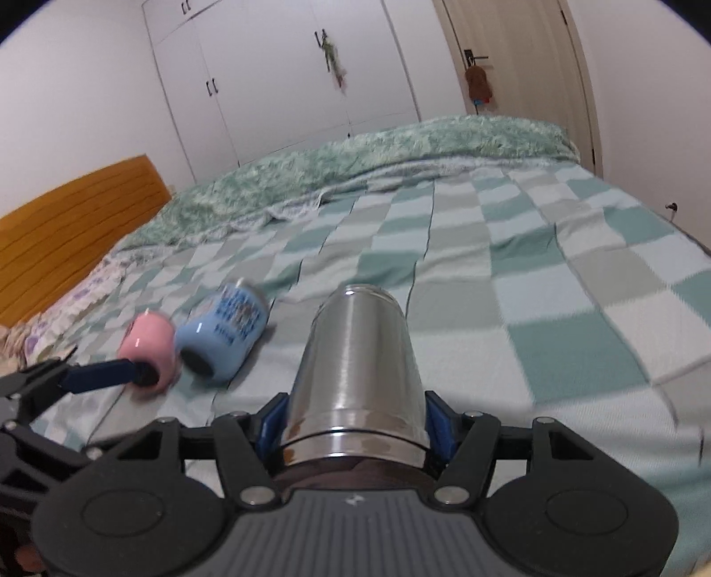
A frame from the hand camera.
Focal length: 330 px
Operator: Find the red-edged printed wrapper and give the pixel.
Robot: red-edged printed wrapper not visible
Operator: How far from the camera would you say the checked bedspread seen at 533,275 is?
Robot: 33.9 centimetres
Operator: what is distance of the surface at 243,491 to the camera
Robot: 5.8 centimetres
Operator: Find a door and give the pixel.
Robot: 510,57
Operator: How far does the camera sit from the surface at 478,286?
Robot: 35.7 centimetres
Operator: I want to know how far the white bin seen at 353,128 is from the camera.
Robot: white bin not visible
